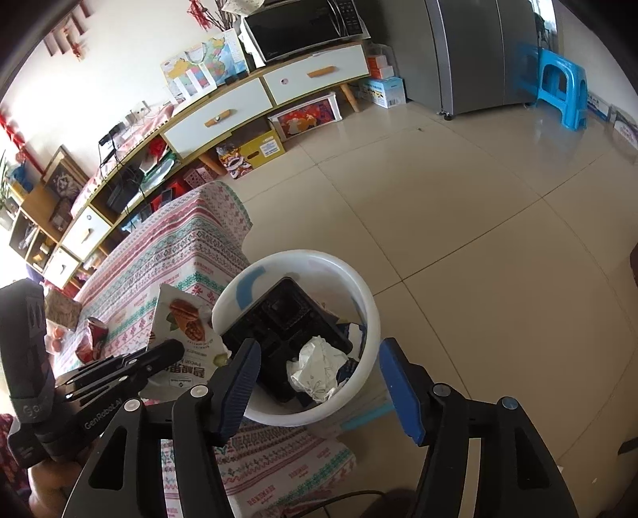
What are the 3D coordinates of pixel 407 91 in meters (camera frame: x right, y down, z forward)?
(0.441, -0.960, 0.914)

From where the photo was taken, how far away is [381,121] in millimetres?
927

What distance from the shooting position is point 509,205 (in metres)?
0.545

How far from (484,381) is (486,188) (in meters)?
0.565

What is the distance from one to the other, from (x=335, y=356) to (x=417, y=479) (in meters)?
0.371

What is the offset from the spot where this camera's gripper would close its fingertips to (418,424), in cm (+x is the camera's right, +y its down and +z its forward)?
(3.0, 1.0, -6.5)

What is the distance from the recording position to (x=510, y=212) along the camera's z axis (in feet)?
1.752

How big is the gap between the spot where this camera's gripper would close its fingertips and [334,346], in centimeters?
14.2

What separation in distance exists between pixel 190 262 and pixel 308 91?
973 mm

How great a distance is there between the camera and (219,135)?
2.861 ft

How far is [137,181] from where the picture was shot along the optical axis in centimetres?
91.7

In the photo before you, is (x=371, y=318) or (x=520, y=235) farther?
(x=520, y=235)

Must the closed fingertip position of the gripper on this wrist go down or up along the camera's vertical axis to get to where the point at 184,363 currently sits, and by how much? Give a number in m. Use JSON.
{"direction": "down", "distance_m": 0.032}

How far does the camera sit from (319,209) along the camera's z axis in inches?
29.06

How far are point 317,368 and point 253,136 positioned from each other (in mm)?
1151

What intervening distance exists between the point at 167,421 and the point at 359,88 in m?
1.533

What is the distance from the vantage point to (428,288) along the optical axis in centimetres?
51.9

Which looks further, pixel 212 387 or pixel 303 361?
pixel 303 361

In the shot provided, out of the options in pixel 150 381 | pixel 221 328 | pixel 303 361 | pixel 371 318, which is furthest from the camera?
pixel 221 328

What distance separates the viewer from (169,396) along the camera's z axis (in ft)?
0.511

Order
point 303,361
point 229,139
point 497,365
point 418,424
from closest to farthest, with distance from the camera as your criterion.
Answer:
point 418,424, point 303,361, point 497,365, point 229,139

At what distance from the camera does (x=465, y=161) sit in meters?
0.674

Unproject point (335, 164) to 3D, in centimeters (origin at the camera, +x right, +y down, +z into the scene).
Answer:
(5.5, -42.8, 83.5)

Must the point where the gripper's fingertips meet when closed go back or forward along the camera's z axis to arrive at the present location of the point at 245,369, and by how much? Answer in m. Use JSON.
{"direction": "back", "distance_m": 0.035}

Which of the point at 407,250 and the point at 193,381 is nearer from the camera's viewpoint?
the point at 193,381

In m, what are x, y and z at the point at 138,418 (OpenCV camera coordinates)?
(-0.059, 0.045, 0.054)

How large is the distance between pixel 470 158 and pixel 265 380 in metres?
0.909
